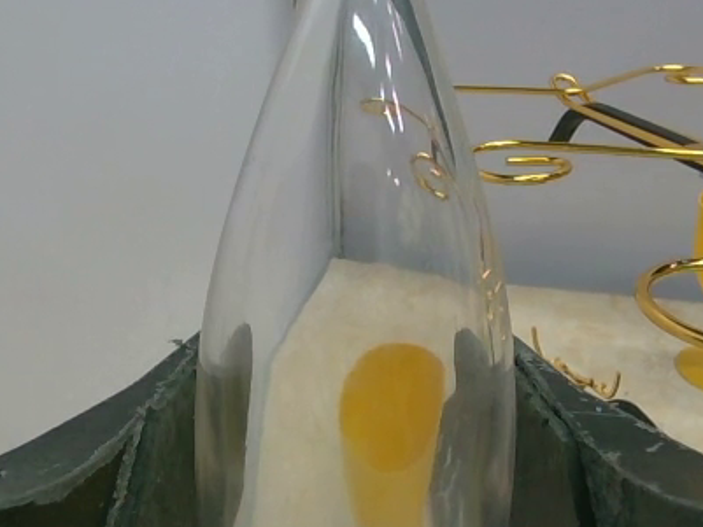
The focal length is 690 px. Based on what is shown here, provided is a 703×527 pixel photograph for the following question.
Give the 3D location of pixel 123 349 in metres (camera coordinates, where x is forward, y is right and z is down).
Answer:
(0.528, -0.176, 0.066)

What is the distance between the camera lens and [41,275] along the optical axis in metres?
0.442

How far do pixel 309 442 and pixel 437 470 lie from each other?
19mm

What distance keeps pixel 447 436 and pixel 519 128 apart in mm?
700

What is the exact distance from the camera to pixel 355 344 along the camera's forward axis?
8.9 centimetres

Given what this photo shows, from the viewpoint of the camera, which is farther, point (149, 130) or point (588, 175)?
point (588, 175)

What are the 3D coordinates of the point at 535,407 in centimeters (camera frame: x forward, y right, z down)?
(10.2, 2.7, 2.1)

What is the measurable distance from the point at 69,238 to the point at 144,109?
0.410 feet

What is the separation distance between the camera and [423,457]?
9.4 cm

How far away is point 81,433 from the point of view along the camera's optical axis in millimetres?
91

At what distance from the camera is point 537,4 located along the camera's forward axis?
689 mm

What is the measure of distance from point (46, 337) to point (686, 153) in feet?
1.300

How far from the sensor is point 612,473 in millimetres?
75

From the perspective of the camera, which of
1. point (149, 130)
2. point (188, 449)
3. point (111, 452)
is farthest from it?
point (149, 130)

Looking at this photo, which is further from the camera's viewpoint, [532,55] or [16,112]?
[532,55]

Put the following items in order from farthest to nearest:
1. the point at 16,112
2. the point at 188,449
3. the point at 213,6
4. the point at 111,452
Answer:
the point at 213,6, the point at 16,112, the point at 188,449, the point at 111,452

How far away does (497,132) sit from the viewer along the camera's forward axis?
763 mm

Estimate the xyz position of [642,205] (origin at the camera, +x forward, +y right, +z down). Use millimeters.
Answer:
(748, 319, -63)

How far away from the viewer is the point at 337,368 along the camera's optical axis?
0.291ft

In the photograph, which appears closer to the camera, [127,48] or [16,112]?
[16,112]

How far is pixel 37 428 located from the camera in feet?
1.475

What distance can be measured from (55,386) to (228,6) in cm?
37.1

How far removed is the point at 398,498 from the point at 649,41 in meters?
0.694
